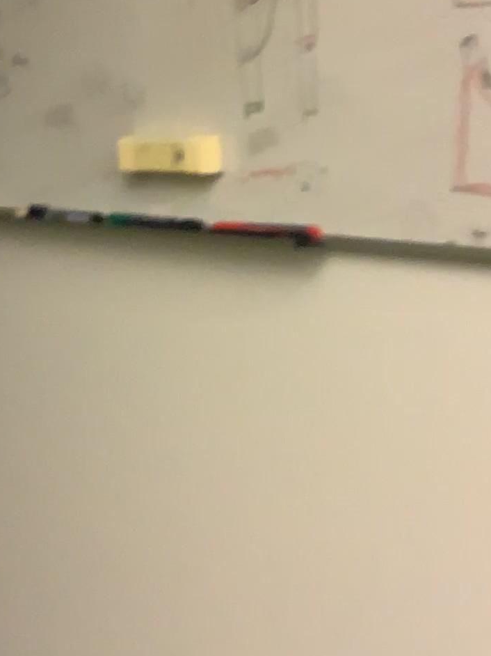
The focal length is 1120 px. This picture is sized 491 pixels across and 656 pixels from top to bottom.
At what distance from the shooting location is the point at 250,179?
4.03 feet

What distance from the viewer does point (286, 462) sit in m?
1.31

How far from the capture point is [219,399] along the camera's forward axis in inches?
53.8

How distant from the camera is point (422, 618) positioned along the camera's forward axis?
1.24m

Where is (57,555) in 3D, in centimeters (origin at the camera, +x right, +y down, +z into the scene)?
(-27, 32, 163)

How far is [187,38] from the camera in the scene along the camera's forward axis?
1261mm

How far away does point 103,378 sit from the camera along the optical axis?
4.91 ft

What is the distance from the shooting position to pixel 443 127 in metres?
1.07

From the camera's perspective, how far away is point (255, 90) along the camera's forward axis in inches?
47.6

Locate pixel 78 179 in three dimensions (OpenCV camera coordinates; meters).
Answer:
(-0.22, -0.19, 1.43)

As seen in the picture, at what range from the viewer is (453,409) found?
3.79 feet

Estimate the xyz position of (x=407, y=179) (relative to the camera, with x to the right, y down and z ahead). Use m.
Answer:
(0.16, -0.15, 1.11)
